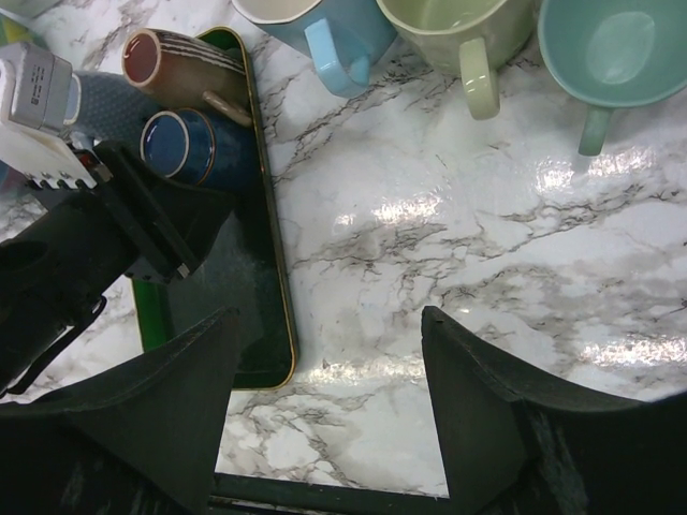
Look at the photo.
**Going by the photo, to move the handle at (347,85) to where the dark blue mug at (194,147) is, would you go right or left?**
left

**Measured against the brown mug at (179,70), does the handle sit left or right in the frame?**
right

